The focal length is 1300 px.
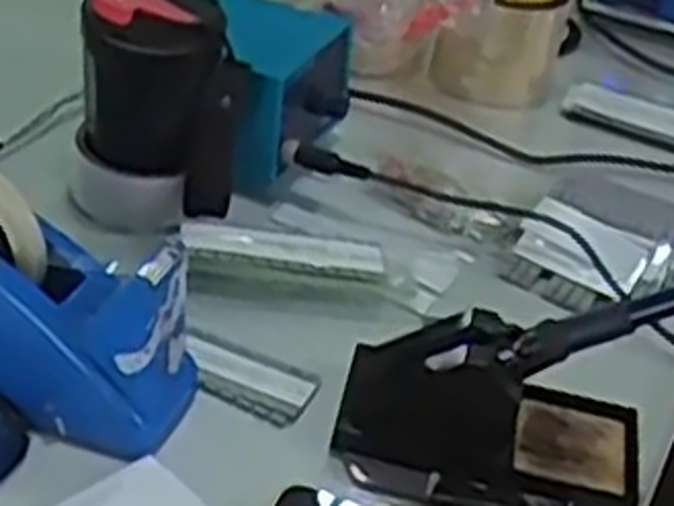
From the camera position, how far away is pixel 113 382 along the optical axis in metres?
0.65

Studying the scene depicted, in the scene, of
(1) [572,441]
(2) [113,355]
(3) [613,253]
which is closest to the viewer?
(2) [113,355]

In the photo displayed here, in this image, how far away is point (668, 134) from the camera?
1.04 meters

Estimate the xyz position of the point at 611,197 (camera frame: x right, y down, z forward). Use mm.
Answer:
(195, -39, 943)

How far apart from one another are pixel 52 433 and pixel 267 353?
14.7 centimetres

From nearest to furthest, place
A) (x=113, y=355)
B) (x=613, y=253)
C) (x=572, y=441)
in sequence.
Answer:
(x=113, y=355) < (x=572, y=441) < (x=613, y=253)

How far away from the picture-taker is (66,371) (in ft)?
2.13

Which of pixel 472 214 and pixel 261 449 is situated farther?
pixel 472 214

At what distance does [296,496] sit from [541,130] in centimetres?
47.2

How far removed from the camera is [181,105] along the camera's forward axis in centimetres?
76.8

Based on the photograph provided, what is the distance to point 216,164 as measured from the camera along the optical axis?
80.4cm

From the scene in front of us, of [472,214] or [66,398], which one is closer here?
[66,398]

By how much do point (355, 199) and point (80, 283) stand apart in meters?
0.27

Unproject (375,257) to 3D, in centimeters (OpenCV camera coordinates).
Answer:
(2.4, 0.3, 80.9)

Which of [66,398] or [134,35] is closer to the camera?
[66,398]

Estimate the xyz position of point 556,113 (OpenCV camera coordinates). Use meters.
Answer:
(0.169, -0.107, 1.020)

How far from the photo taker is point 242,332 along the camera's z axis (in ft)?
2.49

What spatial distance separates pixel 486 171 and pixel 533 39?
0.358ft

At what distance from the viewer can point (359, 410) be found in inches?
27.40

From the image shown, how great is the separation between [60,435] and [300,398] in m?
0.14

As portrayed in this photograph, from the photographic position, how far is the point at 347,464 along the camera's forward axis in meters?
0.68

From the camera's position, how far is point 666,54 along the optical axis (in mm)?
1129

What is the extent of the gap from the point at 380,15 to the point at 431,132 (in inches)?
3.70
